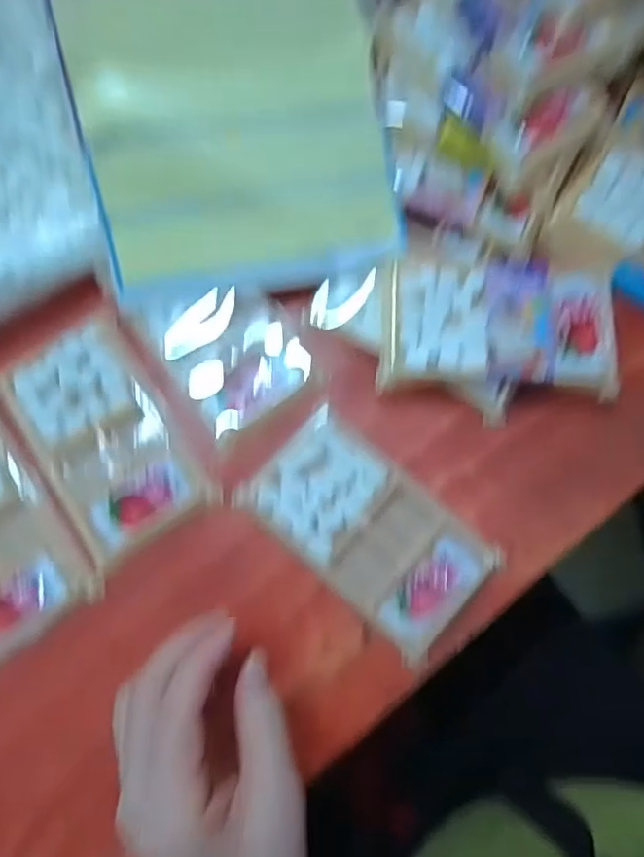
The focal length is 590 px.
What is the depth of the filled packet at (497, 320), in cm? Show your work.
Endpoints: (382, 323), (615, 333)
Real size ≈ 13.7 cm
Apparent size = √((615 − 382)² + (333 − 323)²) = 233 px
Distance = focal length × real size / apparent size = 590 × 13.7 / 233 = 34.7 cm
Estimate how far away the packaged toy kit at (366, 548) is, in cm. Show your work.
Endpoints: (279, 449), (458, 613)
Real size ≈ 13.7 cm
Apparent size = √((458 − 279)² + (613 − 449)²) = 243 px
Distance = focal length × real size / apparent size = 590 × 13.7 / 243 = 33.3 cm
